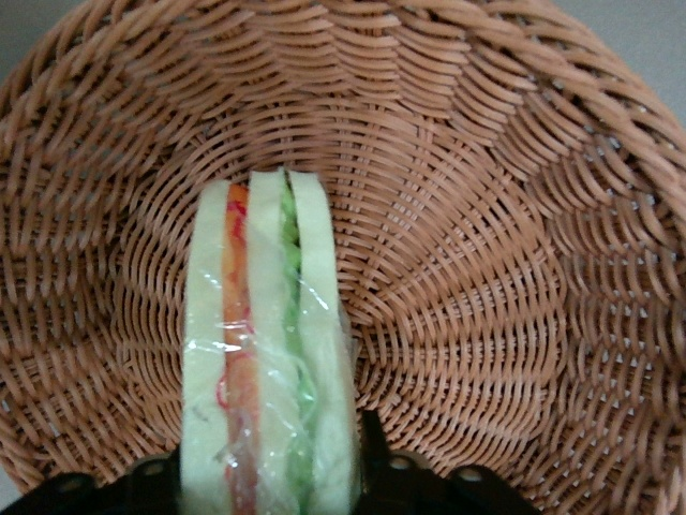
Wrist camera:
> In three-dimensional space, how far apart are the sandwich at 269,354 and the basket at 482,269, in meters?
That's roughly 0.099 m.
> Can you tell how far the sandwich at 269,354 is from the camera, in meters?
Its depth is about 0.121 m.
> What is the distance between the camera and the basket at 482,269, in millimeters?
Approximately 175 mm.
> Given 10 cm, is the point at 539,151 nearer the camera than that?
No
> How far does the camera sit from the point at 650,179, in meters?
Depth: 0.124 m.
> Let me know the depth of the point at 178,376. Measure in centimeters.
Estimated at 20.5 cm.
